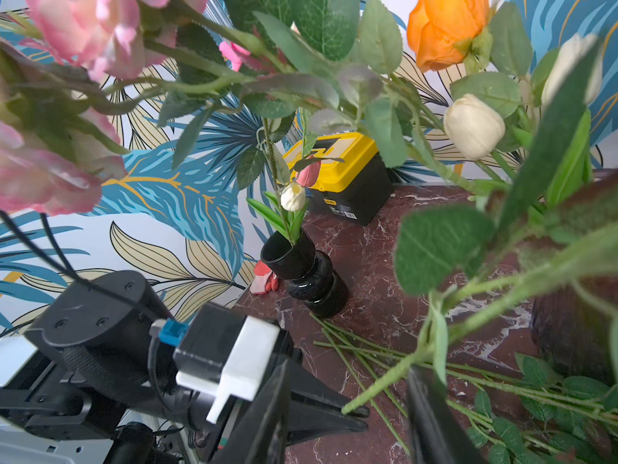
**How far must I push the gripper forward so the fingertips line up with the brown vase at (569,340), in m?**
Around 0.149 metres.

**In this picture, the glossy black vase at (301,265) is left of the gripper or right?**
Left.

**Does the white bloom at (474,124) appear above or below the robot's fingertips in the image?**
Above.

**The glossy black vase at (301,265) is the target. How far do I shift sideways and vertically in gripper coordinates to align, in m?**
Left by 0.082 metres; down by 0.177 metres.

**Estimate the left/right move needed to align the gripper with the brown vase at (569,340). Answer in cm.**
Right by 25.1 centimetres.

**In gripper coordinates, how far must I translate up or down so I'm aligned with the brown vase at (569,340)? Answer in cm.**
Down by 14.9 centimetres.

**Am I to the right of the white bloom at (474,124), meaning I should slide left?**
Nope.

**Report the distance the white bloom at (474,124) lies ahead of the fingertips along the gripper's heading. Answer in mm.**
Around 141 millimetres.

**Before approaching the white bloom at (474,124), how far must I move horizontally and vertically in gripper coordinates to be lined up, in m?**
Right by 0.093 metres; up by 0.066 metres.

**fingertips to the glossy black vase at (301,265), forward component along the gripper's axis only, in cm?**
Around 33.0 centimetres.

